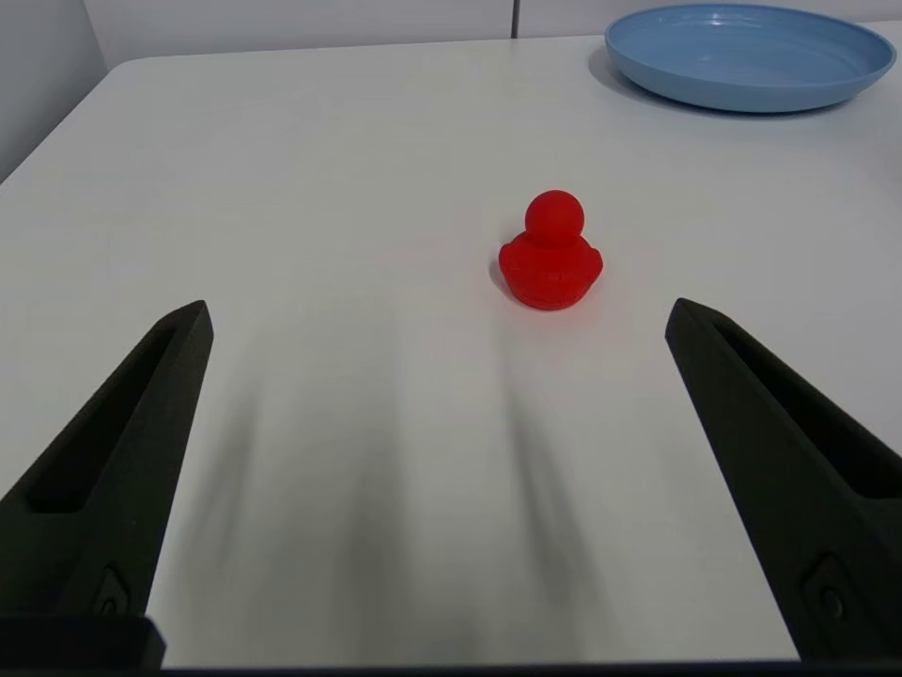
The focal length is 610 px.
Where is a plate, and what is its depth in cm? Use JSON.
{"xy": [728, 57], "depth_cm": 49.5}
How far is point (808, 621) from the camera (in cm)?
8.0
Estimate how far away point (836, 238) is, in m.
0.307
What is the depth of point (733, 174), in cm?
36.2
